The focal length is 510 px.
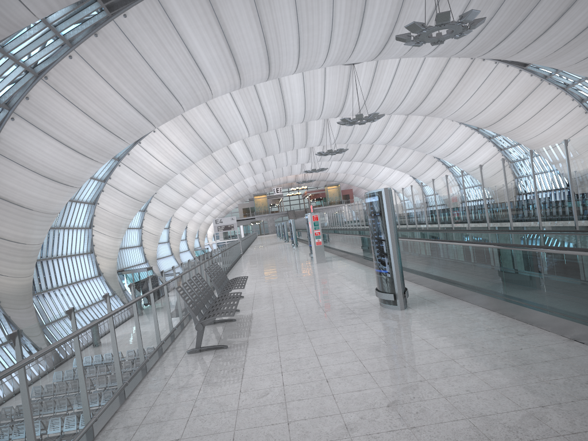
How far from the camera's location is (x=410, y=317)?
282 inches

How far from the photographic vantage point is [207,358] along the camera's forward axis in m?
6.36

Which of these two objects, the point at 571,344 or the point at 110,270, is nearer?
the point at 571,344

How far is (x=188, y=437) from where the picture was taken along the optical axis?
3907mm

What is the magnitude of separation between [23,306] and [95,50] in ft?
52.9

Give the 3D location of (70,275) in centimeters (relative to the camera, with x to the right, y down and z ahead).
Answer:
(-1774, 440, 4040)

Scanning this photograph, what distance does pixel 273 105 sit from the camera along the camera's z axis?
45778 mm

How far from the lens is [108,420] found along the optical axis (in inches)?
178

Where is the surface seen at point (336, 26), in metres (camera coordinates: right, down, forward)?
(2.42, -10.97, 28.83)

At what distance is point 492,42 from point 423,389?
1304 inches

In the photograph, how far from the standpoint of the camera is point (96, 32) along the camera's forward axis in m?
24.1

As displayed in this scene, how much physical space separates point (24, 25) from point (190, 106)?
15.7 metres

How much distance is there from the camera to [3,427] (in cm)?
306

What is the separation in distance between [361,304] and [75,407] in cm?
544

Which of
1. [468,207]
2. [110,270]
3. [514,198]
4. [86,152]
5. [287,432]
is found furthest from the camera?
[110,270]

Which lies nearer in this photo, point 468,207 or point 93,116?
point 468,207

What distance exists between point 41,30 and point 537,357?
905 inches

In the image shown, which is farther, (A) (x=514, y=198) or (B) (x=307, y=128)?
(B) (x=307, y=128)

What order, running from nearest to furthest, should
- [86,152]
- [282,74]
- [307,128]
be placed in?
1. [86,152]
2. [282,74]
3. [307,128]

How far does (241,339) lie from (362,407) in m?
3.47

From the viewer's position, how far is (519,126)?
50206 millimetres

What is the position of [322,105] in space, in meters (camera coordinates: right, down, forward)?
(2.73, -10.83, 47.90)

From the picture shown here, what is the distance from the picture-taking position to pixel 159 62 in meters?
26.9
